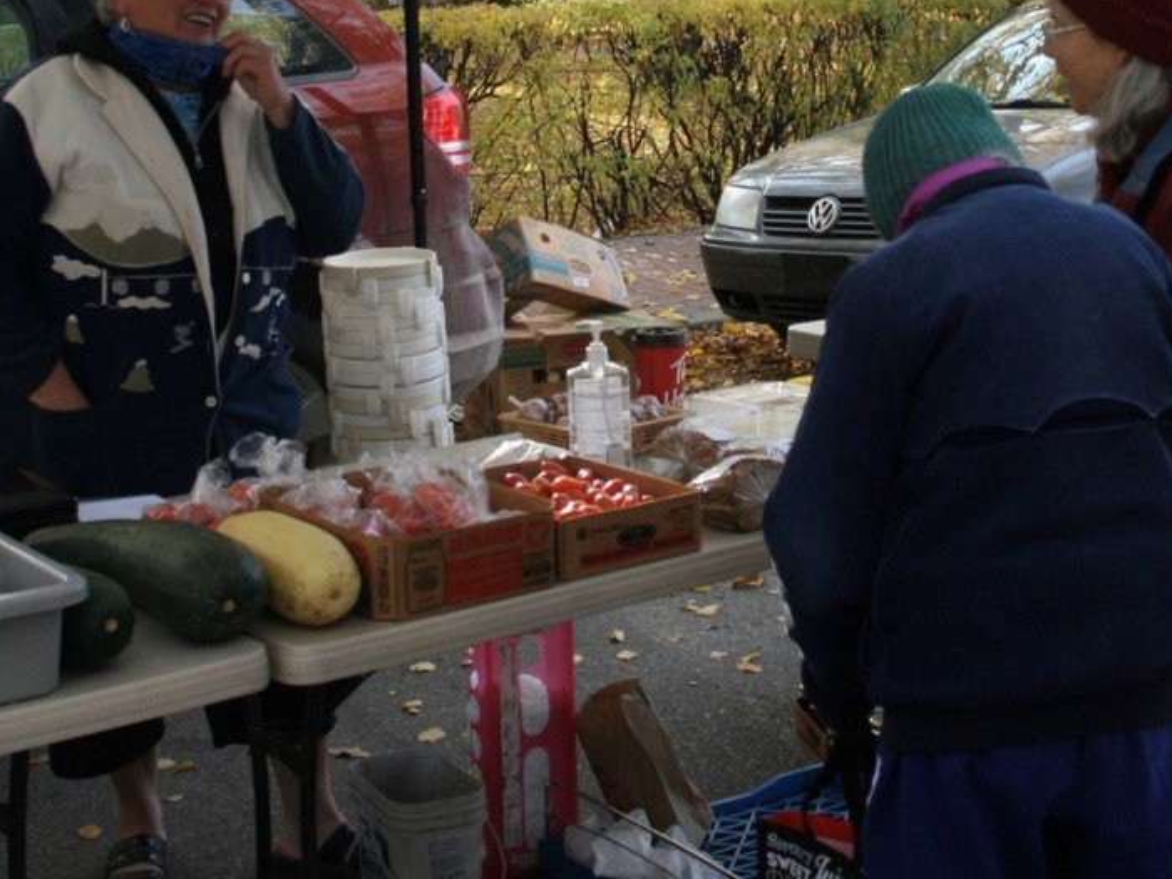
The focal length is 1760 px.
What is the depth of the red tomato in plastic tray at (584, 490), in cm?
302.5
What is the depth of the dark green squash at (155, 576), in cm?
252.3
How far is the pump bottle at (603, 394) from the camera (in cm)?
341.6
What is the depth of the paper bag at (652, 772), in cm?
375.8
